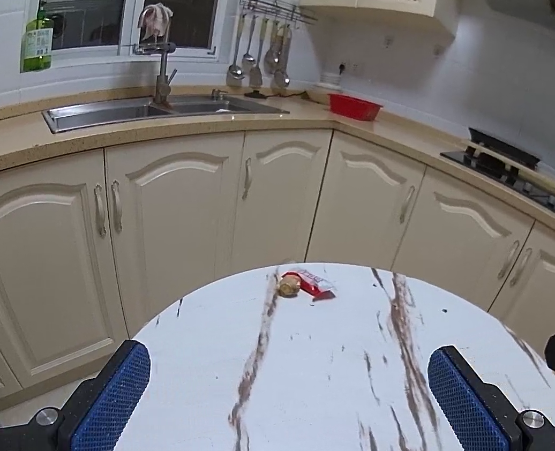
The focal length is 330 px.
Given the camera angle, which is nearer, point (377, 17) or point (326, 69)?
point (377, 17)

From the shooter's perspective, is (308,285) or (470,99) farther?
(470,99)

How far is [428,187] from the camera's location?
3.600 ft

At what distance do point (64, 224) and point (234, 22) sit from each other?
125.5 centimetres

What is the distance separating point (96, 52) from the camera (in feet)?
3.78

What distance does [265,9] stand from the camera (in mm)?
1515

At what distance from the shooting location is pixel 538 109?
1.15m

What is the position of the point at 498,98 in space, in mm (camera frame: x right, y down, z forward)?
(1013, -615, 1283)

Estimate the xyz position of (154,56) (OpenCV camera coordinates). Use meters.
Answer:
(-0.515, -0.719, 1.260)

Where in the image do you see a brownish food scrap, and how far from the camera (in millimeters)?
(289, 287), 444 millimeters

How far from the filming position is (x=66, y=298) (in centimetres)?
85.3

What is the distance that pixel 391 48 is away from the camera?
1.61 metres

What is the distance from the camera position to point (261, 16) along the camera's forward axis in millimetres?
1525

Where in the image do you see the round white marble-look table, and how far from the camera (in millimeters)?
(313, 412), 286 millimeters

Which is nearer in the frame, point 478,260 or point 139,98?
point 478,260

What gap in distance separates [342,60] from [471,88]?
31.08 inches

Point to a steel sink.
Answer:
(158, 109)

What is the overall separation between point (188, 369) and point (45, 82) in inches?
49.93

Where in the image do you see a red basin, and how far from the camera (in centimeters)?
(354, 105), 143.6 centimeters

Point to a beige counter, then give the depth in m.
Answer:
[17, 140], 0.673 m

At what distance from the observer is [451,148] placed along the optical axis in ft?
4.24

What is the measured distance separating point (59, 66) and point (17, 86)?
184 millimetres
